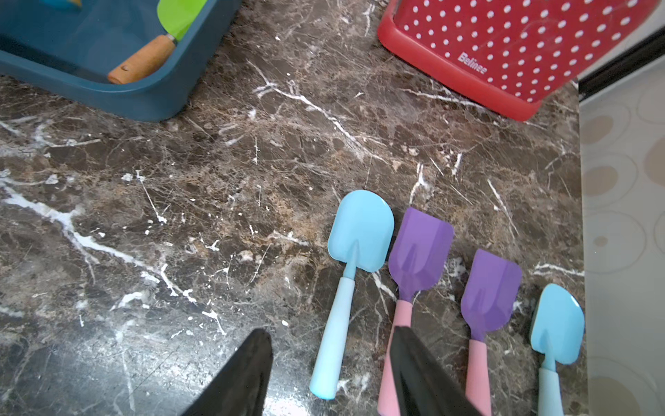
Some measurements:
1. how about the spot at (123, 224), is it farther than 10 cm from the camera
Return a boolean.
True
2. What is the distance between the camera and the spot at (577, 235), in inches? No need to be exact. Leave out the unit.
14
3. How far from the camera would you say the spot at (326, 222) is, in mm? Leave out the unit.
282
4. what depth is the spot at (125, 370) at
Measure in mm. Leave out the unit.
208
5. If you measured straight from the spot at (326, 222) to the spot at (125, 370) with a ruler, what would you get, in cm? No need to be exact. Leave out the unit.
23
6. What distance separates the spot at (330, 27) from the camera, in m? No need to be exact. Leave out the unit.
0.36
